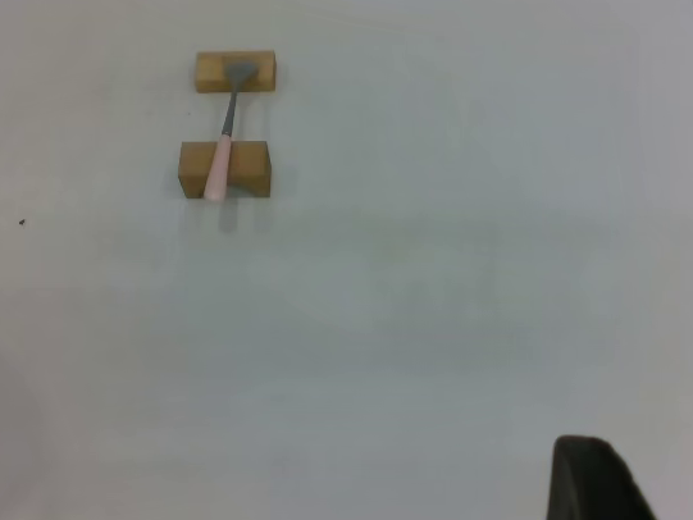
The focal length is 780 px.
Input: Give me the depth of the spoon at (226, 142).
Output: Approx. 54.5 cm
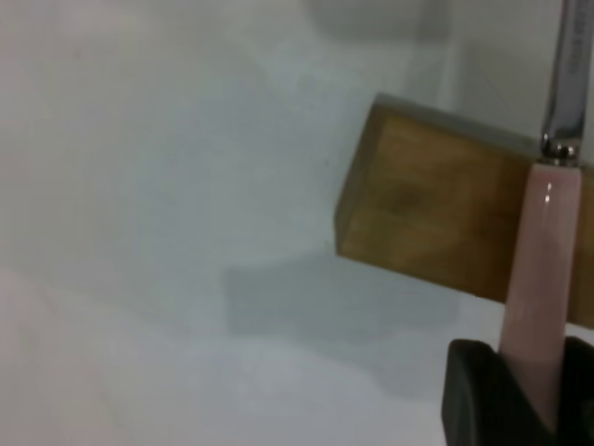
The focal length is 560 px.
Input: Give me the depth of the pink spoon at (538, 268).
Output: Approx. 10.9 cm
